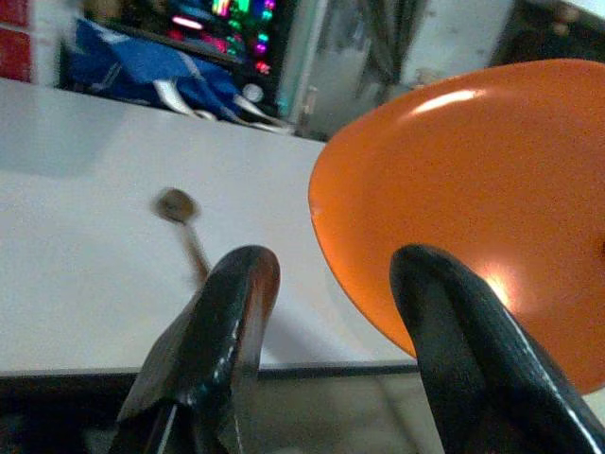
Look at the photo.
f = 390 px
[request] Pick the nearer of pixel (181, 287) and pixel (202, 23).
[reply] pixel (181, 287)
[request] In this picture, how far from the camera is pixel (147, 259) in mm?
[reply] 331
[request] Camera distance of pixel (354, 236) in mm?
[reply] 224
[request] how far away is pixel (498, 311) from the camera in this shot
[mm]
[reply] 69
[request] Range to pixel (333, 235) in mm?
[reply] 223
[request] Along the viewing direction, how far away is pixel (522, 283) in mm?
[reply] 186
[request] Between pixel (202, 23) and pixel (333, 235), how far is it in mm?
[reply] 1136
